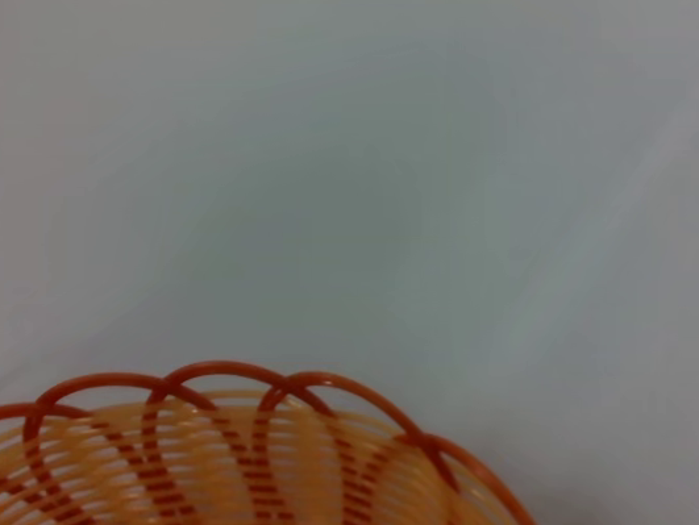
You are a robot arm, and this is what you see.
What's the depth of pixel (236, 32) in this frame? Estimated at 362 millimeters.
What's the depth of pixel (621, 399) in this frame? Estimated at 242 millimeters.
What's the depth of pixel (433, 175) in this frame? Estimated at 300 millimeters.
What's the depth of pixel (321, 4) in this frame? Estimated at 366 millimeters.
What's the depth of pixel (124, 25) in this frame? Estimated at 375 millimeters.
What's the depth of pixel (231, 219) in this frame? Estimated at 301 millimeters.
